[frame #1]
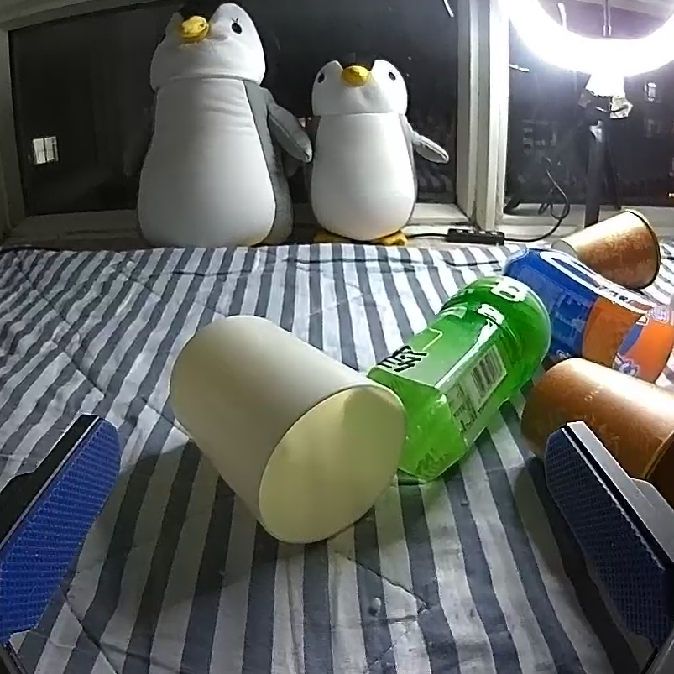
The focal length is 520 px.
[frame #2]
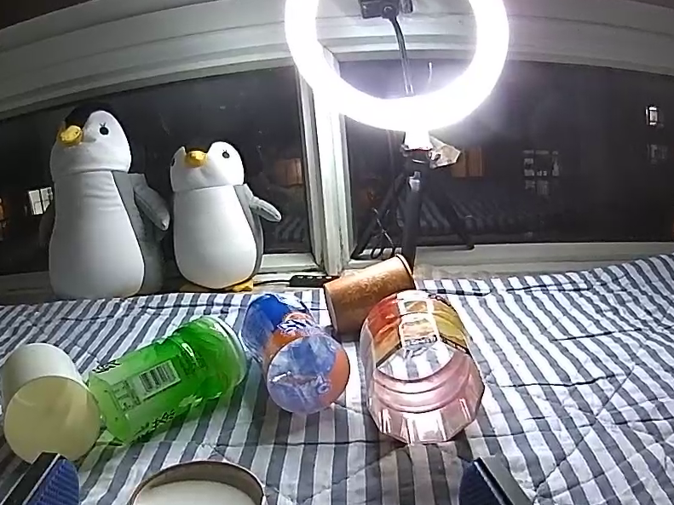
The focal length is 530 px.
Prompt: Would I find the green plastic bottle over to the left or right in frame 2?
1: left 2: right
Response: 1

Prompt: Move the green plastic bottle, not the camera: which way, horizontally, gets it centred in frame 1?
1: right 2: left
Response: 2

